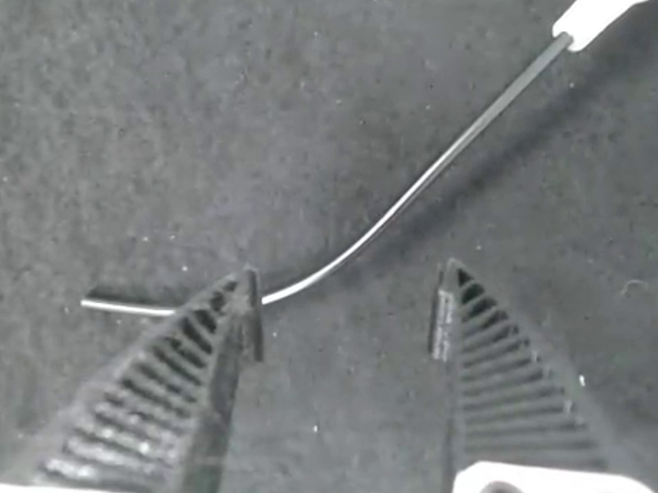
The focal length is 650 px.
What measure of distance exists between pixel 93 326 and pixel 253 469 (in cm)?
5.2

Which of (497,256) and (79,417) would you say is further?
(497,256)

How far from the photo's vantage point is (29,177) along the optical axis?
158 mm

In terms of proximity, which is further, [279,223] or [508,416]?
[279,223]

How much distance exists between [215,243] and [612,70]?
98mm

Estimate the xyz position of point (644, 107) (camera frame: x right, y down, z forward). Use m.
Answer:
(0.069, -0.030, 0.142)

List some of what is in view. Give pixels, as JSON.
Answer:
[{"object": "thin wire", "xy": [439, 162]}]

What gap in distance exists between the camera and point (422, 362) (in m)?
0.152

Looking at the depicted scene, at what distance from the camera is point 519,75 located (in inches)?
5.68

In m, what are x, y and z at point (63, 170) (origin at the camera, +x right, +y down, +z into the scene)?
(-0.065, -0.018, 0.157)

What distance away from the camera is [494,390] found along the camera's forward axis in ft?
0.325

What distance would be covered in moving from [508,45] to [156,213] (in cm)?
9.1

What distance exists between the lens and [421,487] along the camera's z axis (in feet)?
0.507

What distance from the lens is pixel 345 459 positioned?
15.6cm

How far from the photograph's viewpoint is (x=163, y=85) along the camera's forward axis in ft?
0.502

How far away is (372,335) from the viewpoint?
15.3cm

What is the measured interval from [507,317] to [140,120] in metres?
0.096
